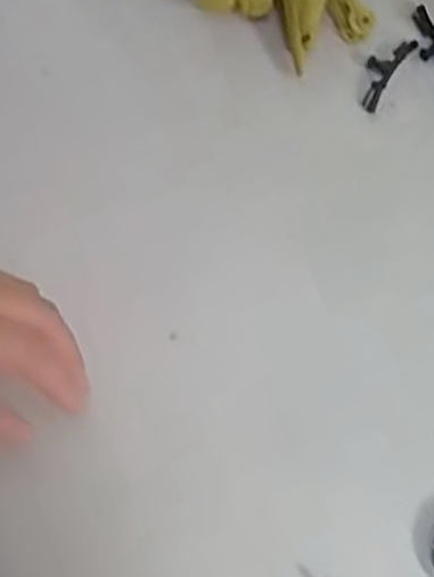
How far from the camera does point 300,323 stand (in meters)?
0.373

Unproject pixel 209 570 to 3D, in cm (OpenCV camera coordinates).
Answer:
(-0.3, 12.2, 33.6)

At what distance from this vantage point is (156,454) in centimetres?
34.8

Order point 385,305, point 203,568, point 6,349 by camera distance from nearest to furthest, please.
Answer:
point 6,349, point 203,568, point 385,305

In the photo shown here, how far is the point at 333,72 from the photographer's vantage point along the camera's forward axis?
39.6cm

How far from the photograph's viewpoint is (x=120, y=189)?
39.6 centimetres

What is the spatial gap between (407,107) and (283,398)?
16.2cm

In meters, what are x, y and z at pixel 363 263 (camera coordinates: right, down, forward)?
(0.074, -0.013, 0.378)

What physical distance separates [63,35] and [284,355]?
0.202m

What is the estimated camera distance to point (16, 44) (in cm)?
40.9

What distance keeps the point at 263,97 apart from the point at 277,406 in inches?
6.25

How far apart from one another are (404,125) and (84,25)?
17.4 cm

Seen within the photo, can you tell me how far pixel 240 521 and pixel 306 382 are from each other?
7.0 cm

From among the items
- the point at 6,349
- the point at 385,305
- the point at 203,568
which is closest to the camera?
the point at 6,349

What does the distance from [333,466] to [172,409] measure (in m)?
0.078

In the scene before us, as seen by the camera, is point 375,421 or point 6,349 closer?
point 6,349

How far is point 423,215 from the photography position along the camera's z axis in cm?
37.9

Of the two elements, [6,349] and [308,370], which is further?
[308,370]

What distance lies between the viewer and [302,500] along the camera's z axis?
34.7cm

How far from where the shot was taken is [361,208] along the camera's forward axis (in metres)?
0.384

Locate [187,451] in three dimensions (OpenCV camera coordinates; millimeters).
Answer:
(-13, 73, 351)

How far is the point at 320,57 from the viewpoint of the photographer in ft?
1.303

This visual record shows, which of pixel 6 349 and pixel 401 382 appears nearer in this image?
pixel 6 349
